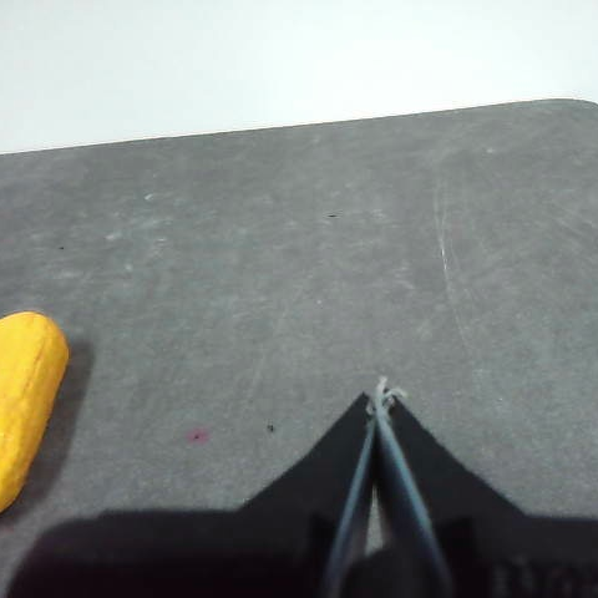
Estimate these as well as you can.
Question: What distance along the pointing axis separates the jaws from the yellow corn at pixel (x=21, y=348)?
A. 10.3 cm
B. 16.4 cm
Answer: B.

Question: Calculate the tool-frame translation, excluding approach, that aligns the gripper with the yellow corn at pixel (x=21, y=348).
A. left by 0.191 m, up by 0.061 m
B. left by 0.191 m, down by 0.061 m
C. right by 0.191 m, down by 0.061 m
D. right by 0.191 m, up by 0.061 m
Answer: B.

